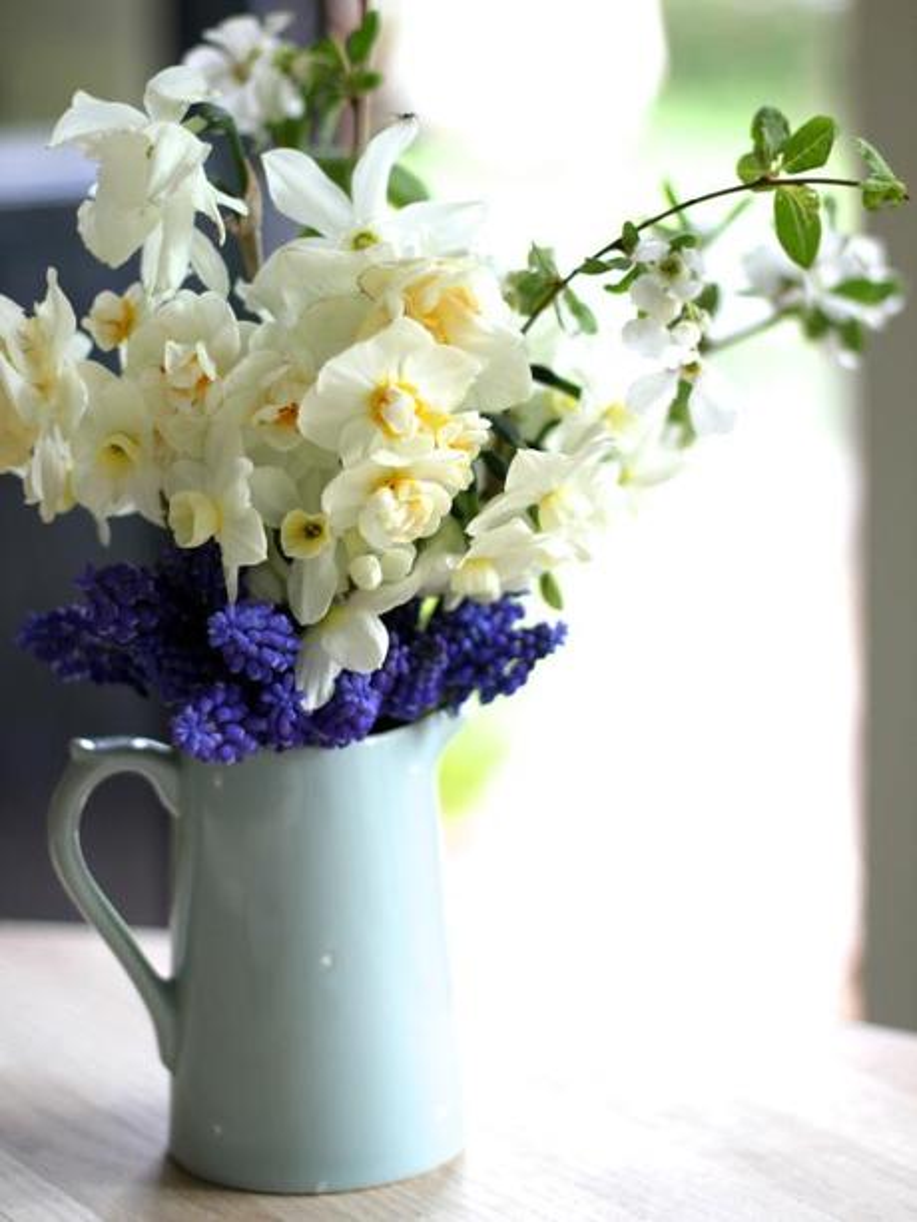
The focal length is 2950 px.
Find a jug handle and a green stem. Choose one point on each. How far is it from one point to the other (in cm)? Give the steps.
Jug handle: at (80, 874), depth ≈ 118.7 cm
Green stem: at (678, 210), depth ≈ 108.2 cm
Difference across the image ≈ 34.4 cm
Depth difference = 118.7 − 108.2 = 10.5 cm
Straight-line distance = √(difference across the image² + depth difference²) = √(34.4² + 10.5²) = 36.0 cm
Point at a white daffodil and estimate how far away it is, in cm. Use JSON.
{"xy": [148, 182], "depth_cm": 107.1}
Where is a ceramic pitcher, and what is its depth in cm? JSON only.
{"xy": [294, 959], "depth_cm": 115.3}
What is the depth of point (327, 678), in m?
1.102
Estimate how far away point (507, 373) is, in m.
1.081
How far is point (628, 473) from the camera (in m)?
1.204
